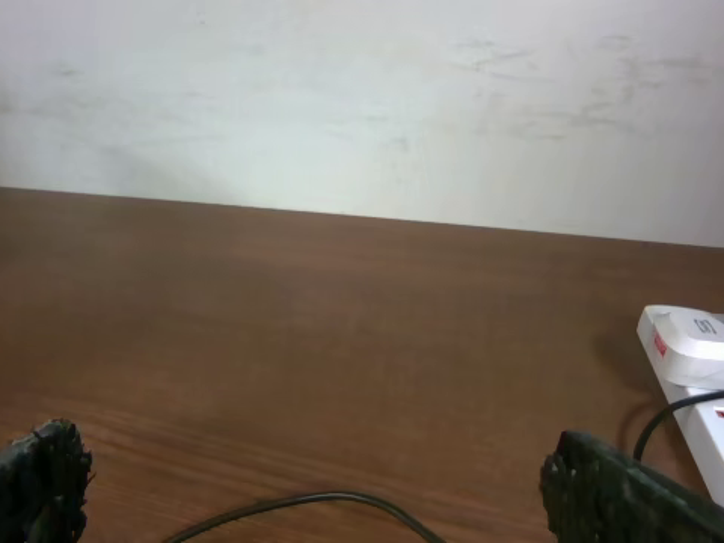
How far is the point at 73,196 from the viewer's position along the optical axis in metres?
0.684

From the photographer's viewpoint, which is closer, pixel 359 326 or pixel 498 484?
pixel 498 484

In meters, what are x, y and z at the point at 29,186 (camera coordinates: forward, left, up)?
(0.710, 0.512, 0.132)

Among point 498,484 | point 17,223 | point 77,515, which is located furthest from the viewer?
point 17,223

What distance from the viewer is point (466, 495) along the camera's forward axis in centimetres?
28.4

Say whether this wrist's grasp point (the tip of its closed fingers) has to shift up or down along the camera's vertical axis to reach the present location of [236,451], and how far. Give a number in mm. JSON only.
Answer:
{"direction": "down", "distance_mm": 79}

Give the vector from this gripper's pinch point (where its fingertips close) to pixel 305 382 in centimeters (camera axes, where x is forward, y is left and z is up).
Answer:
(26.6, 3.4, -4.8)

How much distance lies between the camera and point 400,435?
0.321 metres

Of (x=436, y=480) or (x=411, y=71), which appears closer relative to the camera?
(x=436, y=480)

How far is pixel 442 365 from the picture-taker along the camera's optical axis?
0.385 m

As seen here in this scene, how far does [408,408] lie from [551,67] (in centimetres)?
39.4

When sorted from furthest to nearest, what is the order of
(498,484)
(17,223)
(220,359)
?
(17,223), (220,359), (498,484)

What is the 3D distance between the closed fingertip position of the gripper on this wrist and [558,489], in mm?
45

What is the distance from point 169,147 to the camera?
64.0 centimetres

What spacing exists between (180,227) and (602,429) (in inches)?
19.56

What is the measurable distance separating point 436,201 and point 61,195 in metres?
0.544

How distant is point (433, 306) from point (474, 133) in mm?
229

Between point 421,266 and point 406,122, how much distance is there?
0.174 metres

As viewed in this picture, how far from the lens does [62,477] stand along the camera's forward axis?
0.272ft

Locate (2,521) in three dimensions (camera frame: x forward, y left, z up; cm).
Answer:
(6.7, 5.3, -3.7)

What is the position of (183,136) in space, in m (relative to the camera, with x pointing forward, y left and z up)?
(0.630, 0.237, 0.179)

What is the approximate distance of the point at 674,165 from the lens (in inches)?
21.67

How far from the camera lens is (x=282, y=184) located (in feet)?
2.095

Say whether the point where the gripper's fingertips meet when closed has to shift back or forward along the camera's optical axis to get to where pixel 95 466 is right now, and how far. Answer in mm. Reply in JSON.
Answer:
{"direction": "forward", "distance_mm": 192}

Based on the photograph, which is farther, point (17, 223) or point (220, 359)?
point (17, 223)

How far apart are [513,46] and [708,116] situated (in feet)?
0.684

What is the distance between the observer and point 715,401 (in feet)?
1.053
